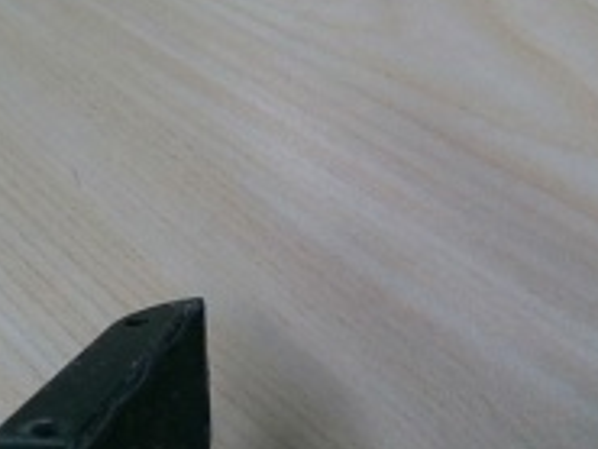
The distance between the lens and pixel (105, 153) is 145 millimeters.
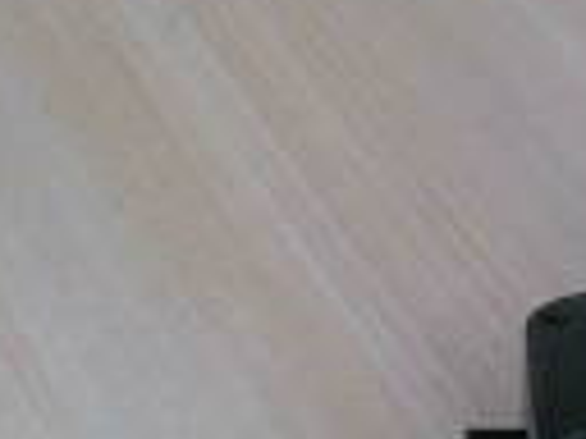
The distance between the lens and pixel (405, 418) is 116 millimeters.
